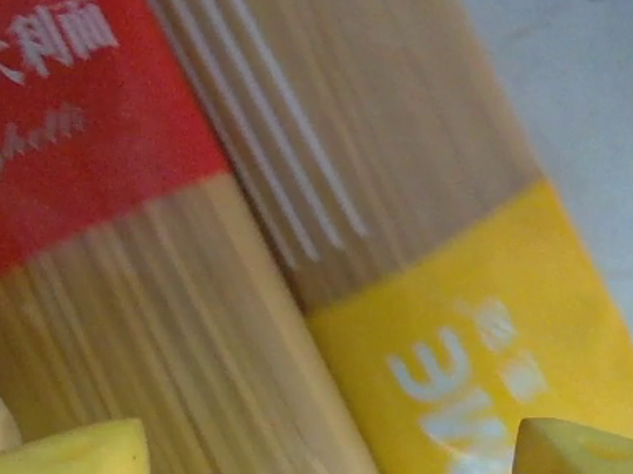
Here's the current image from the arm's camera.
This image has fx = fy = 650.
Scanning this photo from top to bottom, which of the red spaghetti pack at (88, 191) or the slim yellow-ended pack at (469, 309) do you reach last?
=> the slim yellow-ended pack
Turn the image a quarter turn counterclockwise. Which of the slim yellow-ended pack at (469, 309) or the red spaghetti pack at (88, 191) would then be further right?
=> the slim yellow-ended pack
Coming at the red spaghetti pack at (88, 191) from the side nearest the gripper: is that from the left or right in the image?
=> right
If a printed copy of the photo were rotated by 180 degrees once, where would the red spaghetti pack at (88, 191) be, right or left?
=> right
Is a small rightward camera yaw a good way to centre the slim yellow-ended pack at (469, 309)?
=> yes
